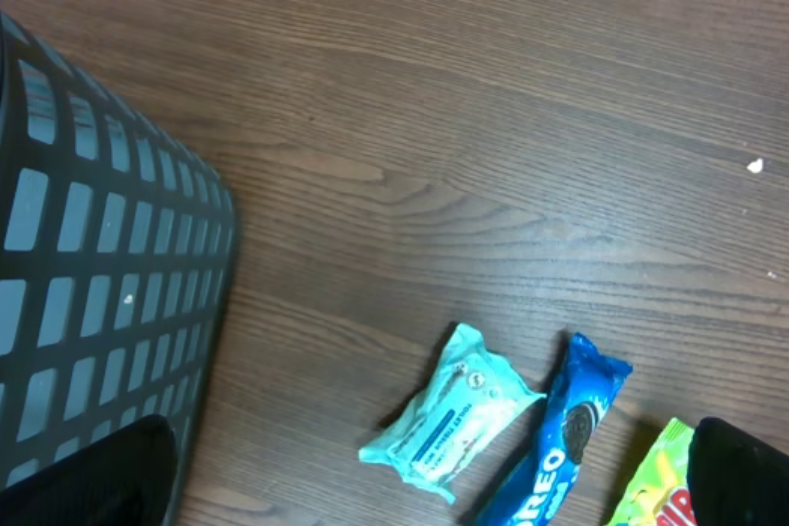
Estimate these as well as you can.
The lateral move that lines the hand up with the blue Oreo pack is 64 millimetres right.
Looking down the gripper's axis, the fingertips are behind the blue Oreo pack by 161 millimetres.
